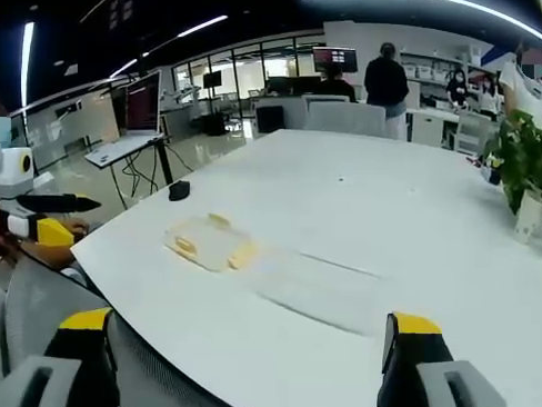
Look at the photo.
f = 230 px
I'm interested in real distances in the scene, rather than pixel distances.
How far is pixel 120,96 from pixel 287,304?
~6.27 m

camera to pixel 74,319 distance pls
~0.07 m

Give me the direct distance from pixel 74,319 to pixel 208,65.
~6.30 m

What's the camera depth reading for pixel 208,65?
~5.05 m

Compute the depth of pixel 287,304 in camera coordinates.
~0.31 m

distance from camera to pixel 354,117?
~1.12 m

Which sits in front relative to the camera, pixel 348,19 or pixel 120,96?
pixel 348,19

